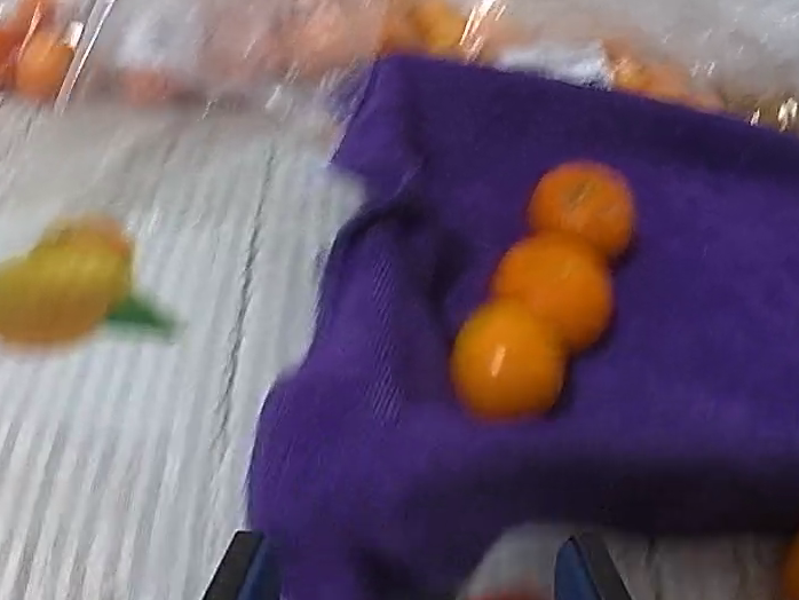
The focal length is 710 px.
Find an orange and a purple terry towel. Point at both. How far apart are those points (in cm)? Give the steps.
Orange: at (584, 198), depth ≈ 24.6 cm
Purple terry towel: at (756, 385), depth ≈ 23.9 cm
Offset across the image ≈ 9.3 cm
Depth offset = 24.6 − 23.9 = 0.7 cm
Straight-line distance = √(offset across the image² + depth offset²) = √(9.3² + 0.7²) = 9.3 cm
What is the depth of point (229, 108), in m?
0.303
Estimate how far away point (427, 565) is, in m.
0.167
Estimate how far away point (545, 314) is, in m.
0.212
